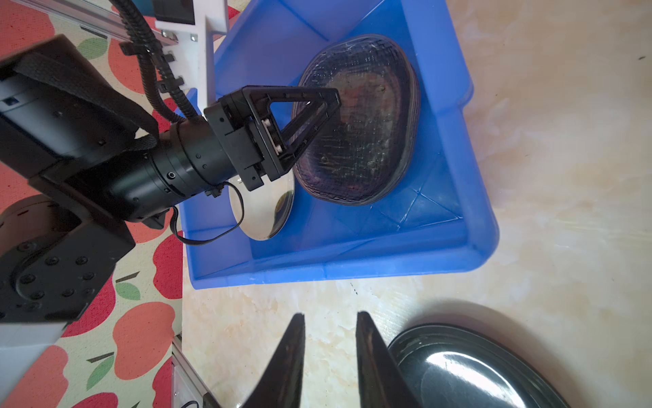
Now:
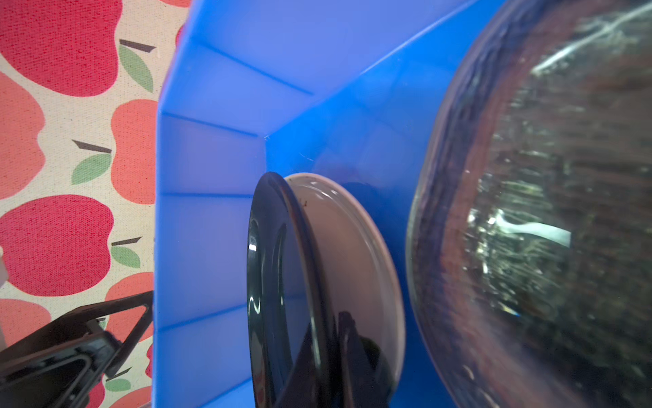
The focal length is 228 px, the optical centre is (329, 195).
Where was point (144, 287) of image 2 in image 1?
[145, 317]
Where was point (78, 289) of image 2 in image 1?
[90, 327]
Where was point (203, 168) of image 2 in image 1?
hidden
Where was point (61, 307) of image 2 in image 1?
[76, 345]
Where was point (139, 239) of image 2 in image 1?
[137, 273]
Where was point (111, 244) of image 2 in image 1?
[115, 281]
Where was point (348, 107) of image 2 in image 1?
hidden
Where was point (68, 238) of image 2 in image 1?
hidden
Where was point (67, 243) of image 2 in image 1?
hidden
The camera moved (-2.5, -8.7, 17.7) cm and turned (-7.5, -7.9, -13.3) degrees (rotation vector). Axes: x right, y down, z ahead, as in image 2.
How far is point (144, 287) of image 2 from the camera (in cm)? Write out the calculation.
Match in image 1: (145, 317)
Lens distortion: small, but non-square pixels can throw off triangulation
Estimated depth ≈ 51.2 cm
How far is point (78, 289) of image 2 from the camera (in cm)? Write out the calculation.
Match in image 1: (90, 327)
Lens distortion: small, but non-square pixels can throw off triangulation
Estimated depth ≈ 43.8 cm
